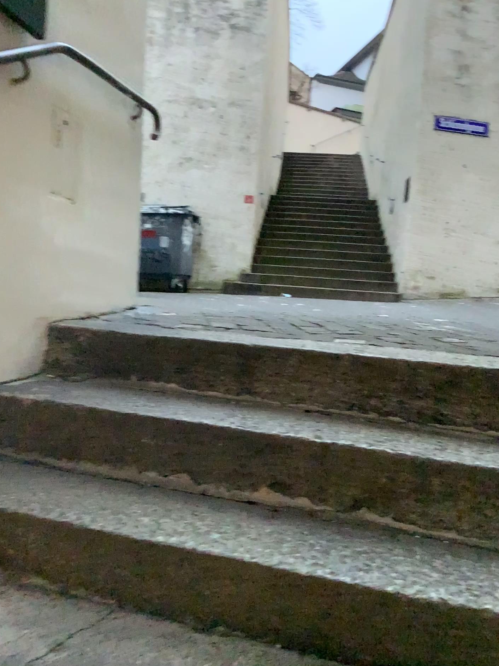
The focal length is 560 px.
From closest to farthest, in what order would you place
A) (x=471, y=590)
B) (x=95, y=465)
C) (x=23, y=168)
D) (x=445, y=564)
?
(x=471, y=590) → (x=445, y=564) → (x=95, y=465) → (x=23, y=168)

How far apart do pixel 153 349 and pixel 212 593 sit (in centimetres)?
78

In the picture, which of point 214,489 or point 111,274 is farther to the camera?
point 111,274

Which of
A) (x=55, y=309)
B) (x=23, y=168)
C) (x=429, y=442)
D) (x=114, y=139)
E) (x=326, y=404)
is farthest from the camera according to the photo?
(x=114, y=139)

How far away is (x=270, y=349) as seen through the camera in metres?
1.61

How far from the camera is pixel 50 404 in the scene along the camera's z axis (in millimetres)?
1475

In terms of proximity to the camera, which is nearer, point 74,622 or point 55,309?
point 74,622

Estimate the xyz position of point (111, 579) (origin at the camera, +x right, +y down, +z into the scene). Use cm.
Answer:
(-27, 49, 112)

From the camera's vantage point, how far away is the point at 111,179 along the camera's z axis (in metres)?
2.35

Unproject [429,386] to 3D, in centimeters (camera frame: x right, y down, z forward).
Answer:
(47, 14, 149)

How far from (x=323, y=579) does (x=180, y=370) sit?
0.81 metres

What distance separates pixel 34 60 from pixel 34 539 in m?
1.45

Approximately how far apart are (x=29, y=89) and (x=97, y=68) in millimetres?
456

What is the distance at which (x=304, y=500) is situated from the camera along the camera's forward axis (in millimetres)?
1299

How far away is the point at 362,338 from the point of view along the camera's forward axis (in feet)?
6.10

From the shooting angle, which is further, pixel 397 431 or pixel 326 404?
pixel 326 404

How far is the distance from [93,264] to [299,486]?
4.33ft

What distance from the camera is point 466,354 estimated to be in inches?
67.0

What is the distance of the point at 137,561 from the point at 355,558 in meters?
0.42

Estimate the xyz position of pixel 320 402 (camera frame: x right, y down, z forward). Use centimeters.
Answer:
(20, 19, 156)

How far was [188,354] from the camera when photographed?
166cm

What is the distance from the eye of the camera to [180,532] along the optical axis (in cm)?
115

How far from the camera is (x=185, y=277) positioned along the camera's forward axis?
2757 millimetres
